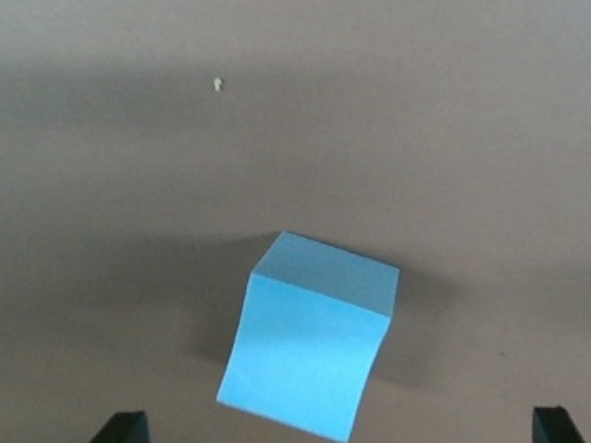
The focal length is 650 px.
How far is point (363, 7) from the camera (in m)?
0.293
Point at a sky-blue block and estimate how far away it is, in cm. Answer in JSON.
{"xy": [319, 301], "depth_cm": 25.3}
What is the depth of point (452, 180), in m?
0.308
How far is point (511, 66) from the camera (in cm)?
29.4
